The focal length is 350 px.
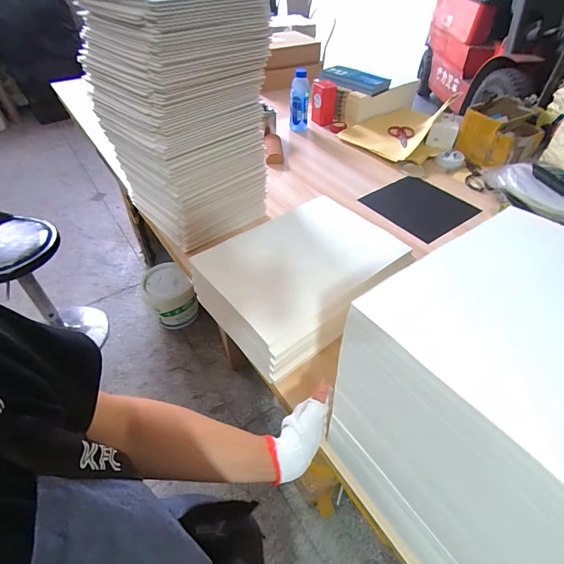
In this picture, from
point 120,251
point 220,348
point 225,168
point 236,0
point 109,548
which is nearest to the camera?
point 109,548

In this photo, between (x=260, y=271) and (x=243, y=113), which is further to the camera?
(x=243, y=113)

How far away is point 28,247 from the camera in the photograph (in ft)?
4.231

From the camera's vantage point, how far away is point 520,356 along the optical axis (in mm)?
412

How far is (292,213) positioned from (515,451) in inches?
24.61

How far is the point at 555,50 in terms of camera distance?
79.57 inches

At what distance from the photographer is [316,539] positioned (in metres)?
1.117

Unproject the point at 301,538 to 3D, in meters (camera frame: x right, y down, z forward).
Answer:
(0.062, 0.815, 1.119)

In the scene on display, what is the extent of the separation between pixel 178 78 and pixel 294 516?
1.272 meters

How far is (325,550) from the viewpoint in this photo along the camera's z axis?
1.099 meters

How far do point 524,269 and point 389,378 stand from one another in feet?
0.699

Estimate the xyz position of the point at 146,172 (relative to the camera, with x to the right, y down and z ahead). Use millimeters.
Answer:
(-310, -252, 807)

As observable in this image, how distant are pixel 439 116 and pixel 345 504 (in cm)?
135.7

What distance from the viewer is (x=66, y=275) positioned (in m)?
1.920

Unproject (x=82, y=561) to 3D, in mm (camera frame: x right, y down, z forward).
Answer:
(-116, 162, 204)

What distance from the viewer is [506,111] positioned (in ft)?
3.970

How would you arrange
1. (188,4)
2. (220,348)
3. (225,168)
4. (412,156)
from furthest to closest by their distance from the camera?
(220,348) → (412,156) → (225,168) → (188,4)

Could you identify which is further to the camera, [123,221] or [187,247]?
[123,221]

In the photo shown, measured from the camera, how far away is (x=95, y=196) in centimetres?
233.1

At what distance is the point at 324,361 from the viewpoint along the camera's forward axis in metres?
0.651

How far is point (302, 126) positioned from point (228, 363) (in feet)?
3.363

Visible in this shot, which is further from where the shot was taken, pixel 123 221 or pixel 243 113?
pixel 123 221

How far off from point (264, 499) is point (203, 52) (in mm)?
1287
